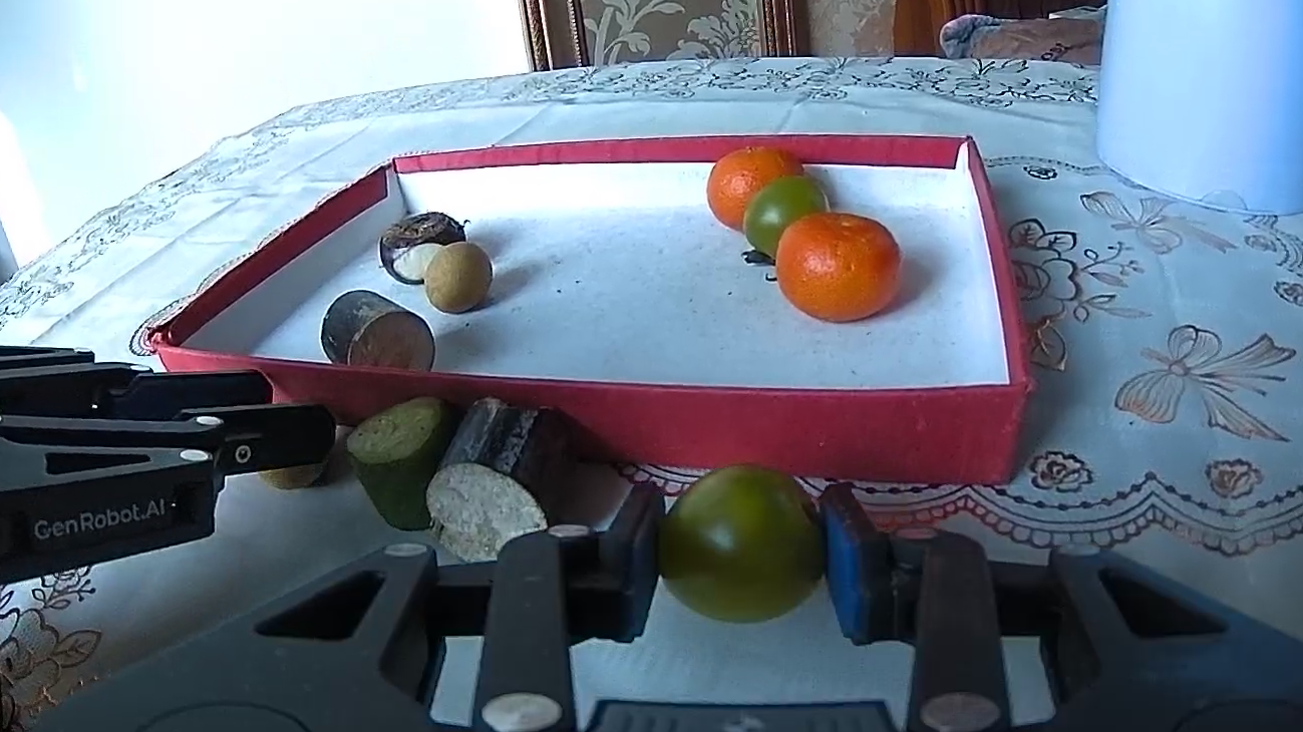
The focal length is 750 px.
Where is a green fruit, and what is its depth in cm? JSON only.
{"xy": [738, 543], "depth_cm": 12.1}
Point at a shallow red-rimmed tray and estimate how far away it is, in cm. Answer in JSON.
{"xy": [626, 313], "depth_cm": 28.5}
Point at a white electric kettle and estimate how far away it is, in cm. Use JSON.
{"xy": [1228, 77], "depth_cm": 30.5}
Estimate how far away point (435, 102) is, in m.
0.683
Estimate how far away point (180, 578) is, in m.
0.175
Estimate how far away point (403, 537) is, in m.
0.192
